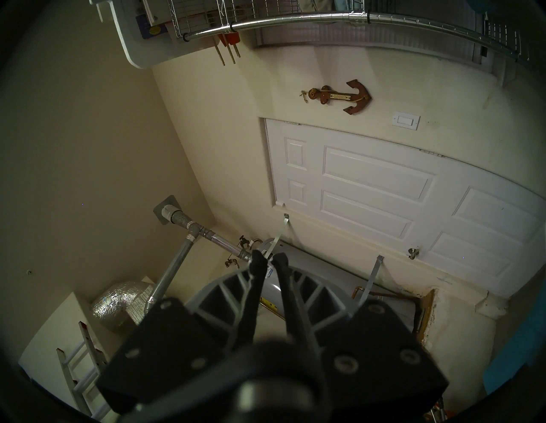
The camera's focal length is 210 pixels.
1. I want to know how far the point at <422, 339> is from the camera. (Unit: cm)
I'd estimate 113.4 centimeters.
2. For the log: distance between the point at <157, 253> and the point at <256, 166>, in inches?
Somewhere around 65.5 inches.
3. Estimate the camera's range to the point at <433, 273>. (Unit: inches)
Roughly 51.2 inches.
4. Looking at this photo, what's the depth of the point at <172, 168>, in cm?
Looks like 217.8 centimeters.
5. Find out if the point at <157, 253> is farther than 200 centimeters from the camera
yes
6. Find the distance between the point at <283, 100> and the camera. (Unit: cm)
Approximately 115.6 centimeters.
